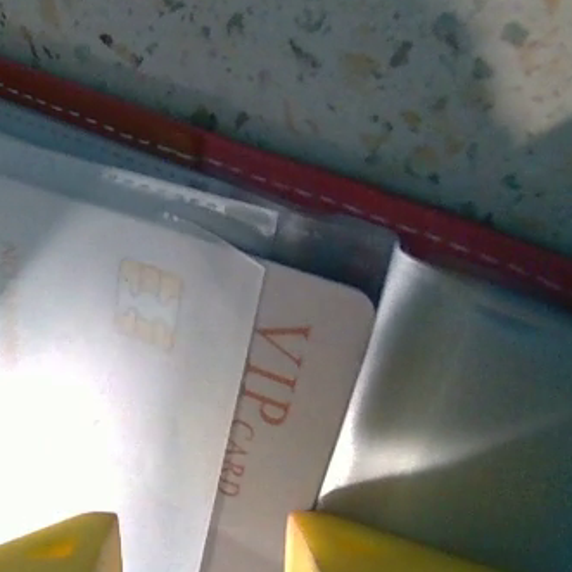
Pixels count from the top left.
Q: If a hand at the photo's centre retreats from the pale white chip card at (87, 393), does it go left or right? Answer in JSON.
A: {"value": "right"}
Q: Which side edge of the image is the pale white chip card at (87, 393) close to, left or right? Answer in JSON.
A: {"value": "left"}
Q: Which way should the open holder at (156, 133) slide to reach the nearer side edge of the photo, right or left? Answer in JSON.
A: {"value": "left"}
